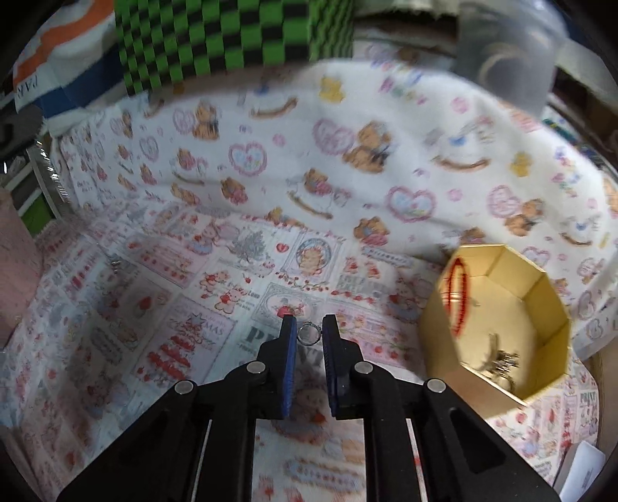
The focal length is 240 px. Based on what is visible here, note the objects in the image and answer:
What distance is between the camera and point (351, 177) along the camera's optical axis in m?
0.159

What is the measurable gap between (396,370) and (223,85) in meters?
0.228

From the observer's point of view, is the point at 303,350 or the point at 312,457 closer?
the point at 312,457

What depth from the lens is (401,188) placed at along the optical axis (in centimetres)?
15.2

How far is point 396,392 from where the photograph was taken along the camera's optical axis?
2.52 inches

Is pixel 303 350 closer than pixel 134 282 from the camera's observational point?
Yes

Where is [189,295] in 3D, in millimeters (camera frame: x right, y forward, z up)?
(-90, 161, -27)

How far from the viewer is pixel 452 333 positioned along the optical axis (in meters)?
0.104

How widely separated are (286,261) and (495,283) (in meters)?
0.187

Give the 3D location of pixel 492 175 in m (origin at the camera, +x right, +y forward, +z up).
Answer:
(0.122, 0.115, 0.056)

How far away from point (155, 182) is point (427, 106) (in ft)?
0.941

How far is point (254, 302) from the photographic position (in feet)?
0.529

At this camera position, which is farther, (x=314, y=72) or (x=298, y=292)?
(x=298, y=292)

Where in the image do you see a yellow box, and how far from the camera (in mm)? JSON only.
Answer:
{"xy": [498, 305], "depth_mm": 149}

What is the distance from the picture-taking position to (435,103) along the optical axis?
10.1 cm

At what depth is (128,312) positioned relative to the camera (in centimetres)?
14.5

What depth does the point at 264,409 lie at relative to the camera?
0.219ft

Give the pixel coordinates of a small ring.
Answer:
(308, 333)

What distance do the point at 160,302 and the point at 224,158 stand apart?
13.0 centimetres
